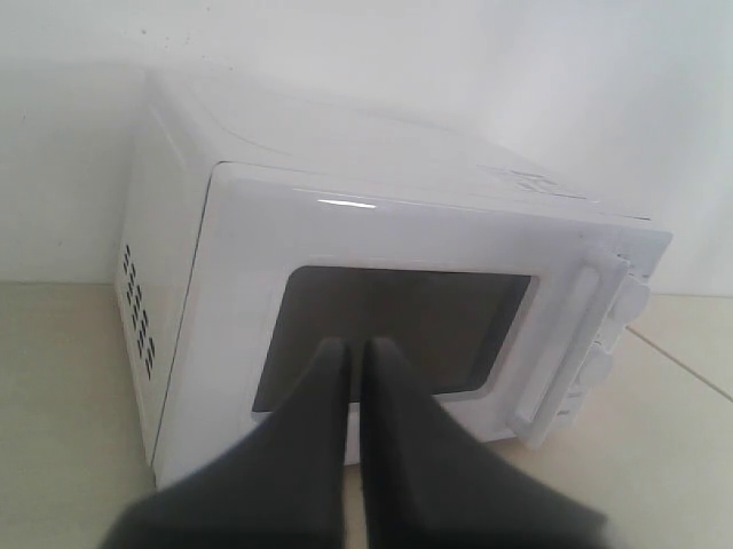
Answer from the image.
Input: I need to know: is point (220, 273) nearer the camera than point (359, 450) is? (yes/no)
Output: No
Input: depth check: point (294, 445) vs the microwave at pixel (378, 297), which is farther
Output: The microwave at pixel (378, 297) sits farther back.
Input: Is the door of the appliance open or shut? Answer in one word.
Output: Shut
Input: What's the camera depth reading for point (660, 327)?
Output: 98 cm from the camera.
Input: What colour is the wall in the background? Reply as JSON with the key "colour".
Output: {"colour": "white"}
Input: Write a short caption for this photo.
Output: A white microwave on a pale surface
